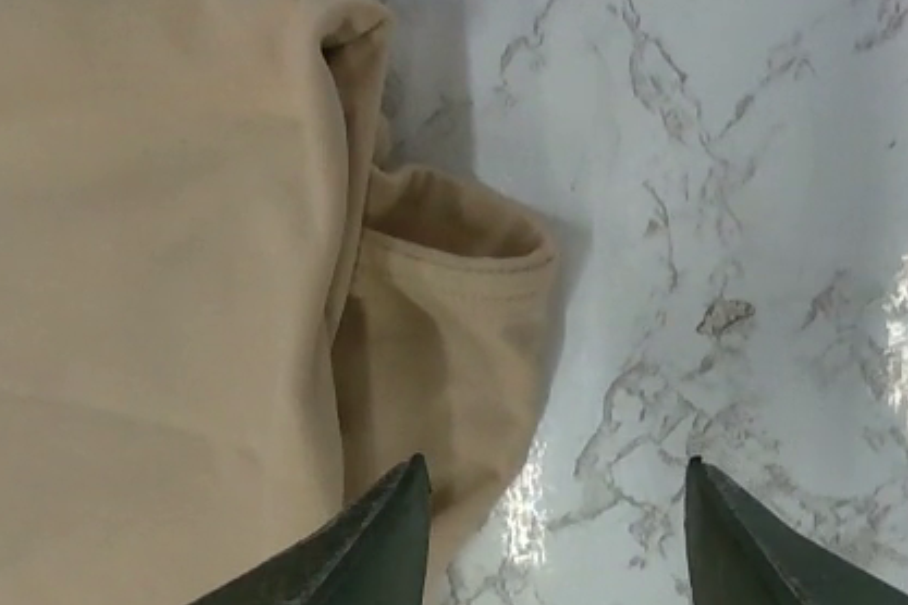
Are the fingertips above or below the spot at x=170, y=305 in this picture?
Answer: below
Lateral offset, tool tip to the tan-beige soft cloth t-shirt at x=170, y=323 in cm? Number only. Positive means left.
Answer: 9.0
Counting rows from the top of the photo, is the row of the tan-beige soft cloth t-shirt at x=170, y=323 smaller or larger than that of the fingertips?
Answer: smaller
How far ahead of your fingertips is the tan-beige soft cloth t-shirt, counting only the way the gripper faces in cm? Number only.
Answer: 5.5
